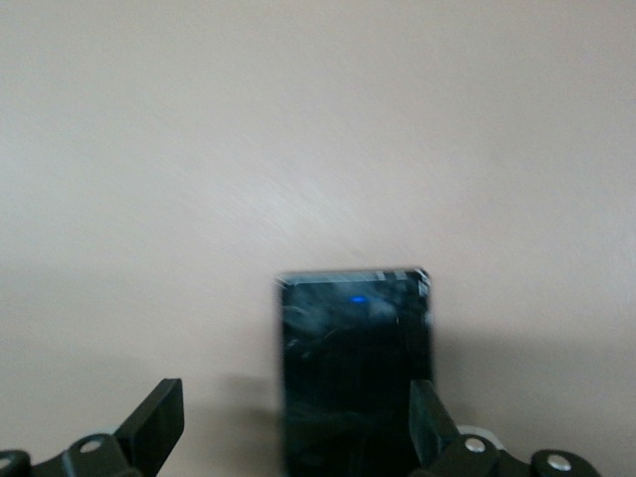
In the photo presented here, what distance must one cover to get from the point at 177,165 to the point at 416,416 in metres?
0.169

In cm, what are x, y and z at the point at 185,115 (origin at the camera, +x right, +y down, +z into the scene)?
(-7.4, -6.9, 21.0)

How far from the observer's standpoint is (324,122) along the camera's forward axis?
20.1 cm

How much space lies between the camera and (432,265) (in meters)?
0.190

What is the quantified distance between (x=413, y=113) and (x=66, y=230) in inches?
7.85

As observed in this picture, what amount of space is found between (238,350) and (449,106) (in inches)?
6.49

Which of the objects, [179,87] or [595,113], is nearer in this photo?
[595,113]

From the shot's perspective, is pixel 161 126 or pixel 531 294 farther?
pixel 161 126

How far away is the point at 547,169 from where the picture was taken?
0.187 meters

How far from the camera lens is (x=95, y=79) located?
0.216 meters

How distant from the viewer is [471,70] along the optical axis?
19.4 cm

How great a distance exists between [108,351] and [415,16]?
0.241m

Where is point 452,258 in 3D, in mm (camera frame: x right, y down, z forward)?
(65, 8, 189)

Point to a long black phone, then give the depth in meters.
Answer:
(353,369), 0.186 meters

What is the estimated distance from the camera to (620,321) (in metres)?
0.180

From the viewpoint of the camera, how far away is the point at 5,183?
219mm

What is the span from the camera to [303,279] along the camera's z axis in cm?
19.3

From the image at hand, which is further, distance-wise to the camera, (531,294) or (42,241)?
(42,241)
